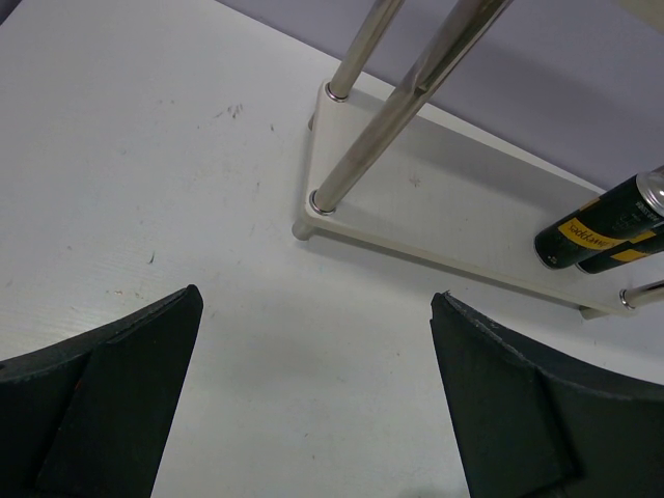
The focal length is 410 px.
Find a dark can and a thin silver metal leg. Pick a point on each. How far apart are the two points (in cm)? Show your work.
Dark can: pixel (626, 212), depth ≈ 41.6 cm
Thin silver metal leg: pixel (471, 18), depth ≈ 22.2 cm
Gap in the image plane ≈ 24.5 cm
Depth gap = 41.6 - 22.2 = 19.4 cm
Straight-line distance = √(gap in the image plane² + depth gap²) = √(24.5² + 19.4²) = 31.3 cm
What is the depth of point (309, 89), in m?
0.555
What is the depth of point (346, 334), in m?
0.439
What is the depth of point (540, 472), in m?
0.072
